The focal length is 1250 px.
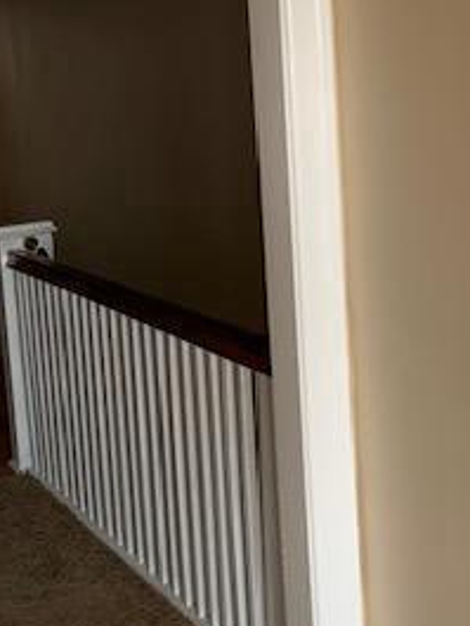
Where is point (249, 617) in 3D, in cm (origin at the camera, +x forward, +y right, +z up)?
(297, 4, -70)

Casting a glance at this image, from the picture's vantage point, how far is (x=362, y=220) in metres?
2.34

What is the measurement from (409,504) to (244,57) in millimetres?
1795

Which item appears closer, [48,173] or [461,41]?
[461,41]

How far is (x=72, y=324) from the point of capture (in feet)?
12.9

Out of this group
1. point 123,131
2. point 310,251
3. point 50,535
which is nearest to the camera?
point 310,251

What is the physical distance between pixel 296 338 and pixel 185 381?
0.76m

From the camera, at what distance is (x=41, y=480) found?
4.50 meters

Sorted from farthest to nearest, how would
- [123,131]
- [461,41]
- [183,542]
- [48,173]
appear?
[48,173], [123,131], [183,542], [461,41]

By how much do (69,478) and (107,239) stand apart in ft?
3.91

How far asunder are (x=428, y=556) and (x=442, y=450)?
22 centimetres

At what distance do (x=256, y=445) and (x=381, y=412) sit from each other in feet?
1.62

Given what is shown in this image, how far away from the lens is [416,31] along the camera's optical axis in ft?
6.85

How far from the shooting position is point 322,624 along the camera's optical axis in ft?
8.31

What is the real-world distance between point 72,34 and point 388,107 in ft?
10.7

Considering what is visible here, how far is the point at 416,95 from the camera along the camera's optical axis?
6.95 feet

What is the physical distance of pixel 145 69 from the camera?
4452 millimetres

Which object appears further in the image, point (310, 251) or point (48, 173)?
point (48, 173)

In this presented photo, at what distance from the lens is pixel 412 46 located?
211 cm

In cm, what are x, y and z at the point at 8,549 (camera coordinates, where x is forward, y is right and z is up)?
(394, -68, -71)

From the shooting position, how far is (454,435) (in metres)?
2.19

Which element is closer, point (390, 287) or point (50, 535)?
point (390, 287)

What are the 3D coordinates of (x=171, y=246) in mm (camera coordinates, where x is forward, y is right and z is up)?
(4435, -223, 236)
